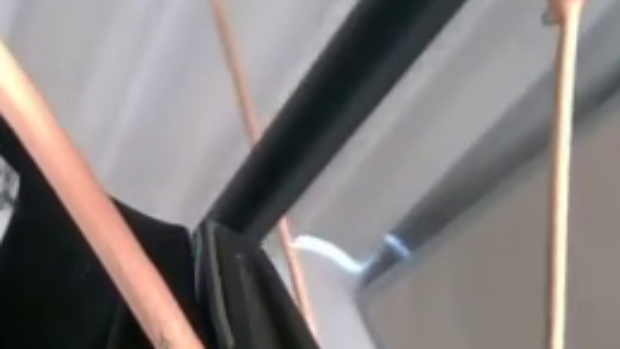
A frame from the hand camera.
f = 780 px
The Euclidean distance from the surface at <609, 148> to the surface at <426, 232> measures 1.2ft.
The distance from the camera to the surface at <609, 148> is 4.2ft.
The depth of the surface at <529, 290> is 4.4ft.
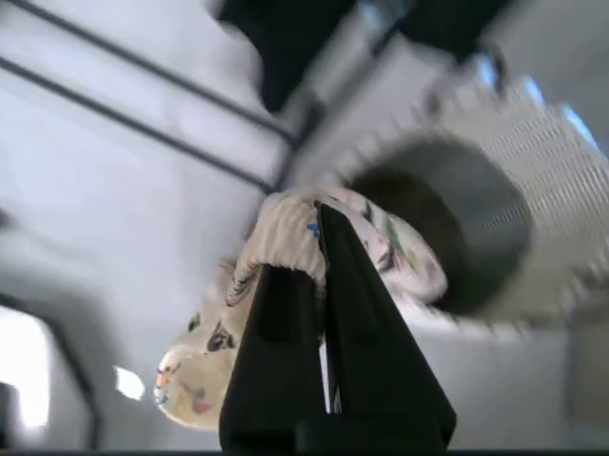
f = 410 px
The Euclidean distance from the surface at <528, 261> to the surface at <481, 376> measures 1.3ft.
The distance from the camera to the surface at <565, 198> is 2.4ft.
The depth of the surface at <481, 376> is 3.3ft.
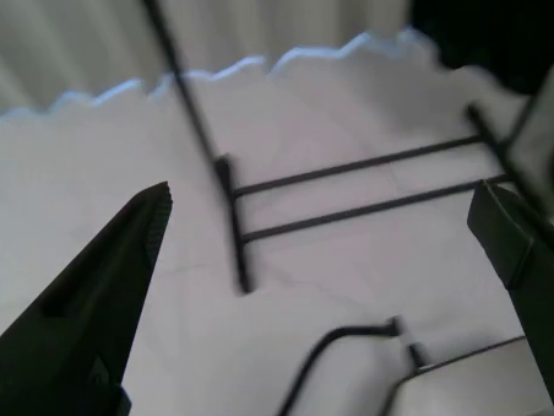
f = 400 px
The Euclidean distance from the surface at <313, 190> to the surface at <99, 16> measures 2.5ft.
The distance from the camera to the surface at <313, 190> is 3.4ft.
The depth of the surface at <182, 209> is 3.4ft.
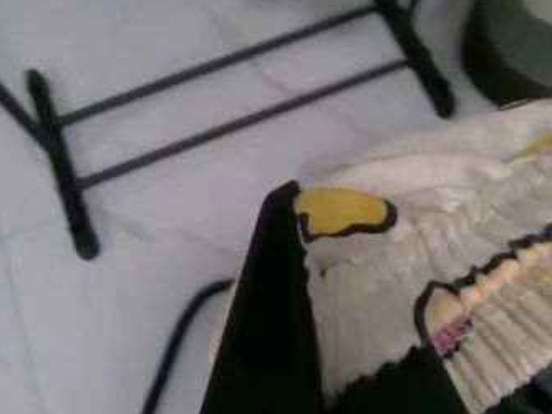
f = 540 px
The Euclidean distance from the surface at <335, 33> to the surface at <174, 322> measures 2.1ft.
The distance from the camera to the surface at <174, 322> is 2.9ft.
The depth of the surface at <335, 33> is 3.6ft.
